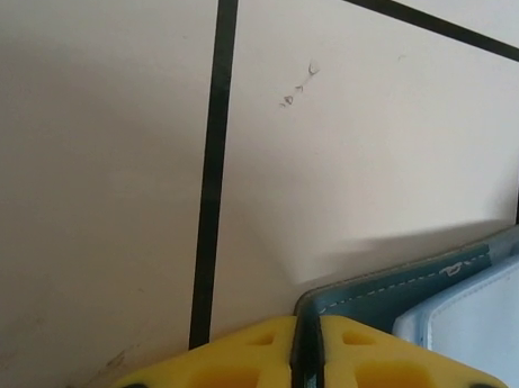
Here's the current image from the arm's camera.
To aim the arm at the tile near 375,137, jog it 2 centimetres to the right and 3 centimetres up.
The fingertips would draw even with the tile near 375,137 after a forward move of 3 centimetres.
